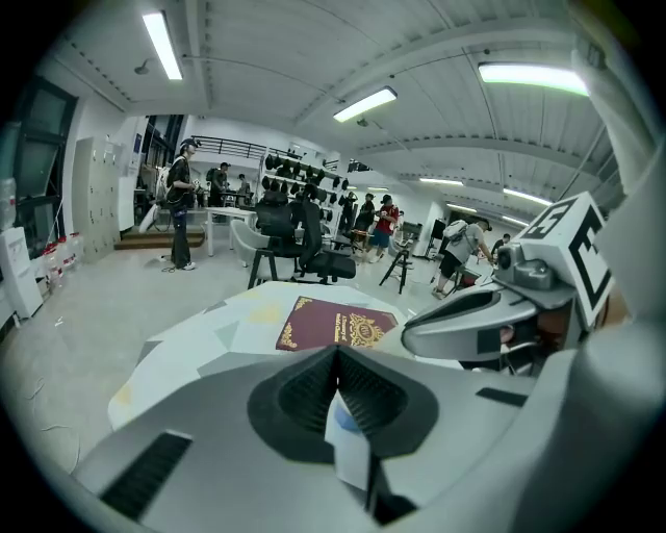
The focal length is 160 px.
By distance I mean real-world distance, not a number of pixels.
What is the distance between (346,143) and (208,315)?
4622 millimetres

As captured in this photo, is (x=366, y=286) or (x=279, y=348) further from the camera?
(x=366, y=286)

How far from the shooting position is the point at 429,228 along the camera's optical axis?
494.5 cm

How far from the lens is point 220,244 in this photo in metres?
2.75

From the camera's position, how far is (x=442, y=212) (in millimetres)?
4898

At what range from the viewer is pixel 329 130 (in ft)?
9.63

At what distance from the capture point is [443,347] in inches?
4.15

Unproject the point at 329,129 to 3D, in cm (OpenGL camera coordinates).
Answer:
(-9.4, 316.9, -288.6)

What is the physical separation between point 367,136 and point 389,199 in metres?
1.56

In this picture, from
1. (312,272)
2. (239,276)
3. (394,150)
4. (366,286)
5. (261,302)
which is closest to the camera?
(261,302)

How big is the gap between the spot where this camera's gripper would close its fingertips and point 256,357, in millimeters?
204

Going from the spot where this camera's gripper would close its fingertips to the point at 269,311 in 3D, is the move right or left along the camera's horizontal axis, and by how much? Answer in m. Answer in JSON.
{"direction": "left", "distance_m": 0.157}

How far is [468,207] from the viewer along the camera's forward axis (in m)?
4.28

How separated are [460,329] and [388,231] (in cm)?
343.8

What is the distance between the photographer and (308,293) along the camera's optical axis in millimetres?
455

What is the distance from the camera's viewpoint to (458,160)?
8.260ft

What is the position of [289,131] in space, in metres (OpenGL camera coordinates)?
(-1.006, 3.162, -2.873)

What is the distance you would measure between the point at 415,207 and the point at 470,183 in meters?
1.96

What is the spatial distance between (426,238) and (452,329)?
6019mm

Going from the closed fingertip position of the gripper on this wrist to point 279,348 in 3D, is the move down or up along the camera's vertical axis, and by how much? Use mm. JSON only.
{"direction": "down", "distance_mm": 63}

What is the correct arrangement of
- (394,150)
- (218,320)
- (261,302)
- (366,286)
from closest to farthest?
(218,320)
(261,302)
(366,286)
(394,150)

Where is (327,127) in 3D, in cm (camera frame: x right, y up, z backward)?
(-13.9, 316.7, -281.9)

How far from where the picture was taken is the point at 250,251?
3.212 ft

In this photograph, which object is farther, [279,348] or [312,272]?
[312,272]

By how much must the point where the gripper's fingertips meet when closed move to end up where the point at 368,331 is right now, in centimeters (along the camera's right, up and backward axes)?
(5.9, -6.6, -17.0)

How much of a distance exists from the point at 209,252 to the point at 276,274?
1954 millimetres

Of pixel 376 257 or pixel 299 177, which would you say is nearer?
pixel 299 177
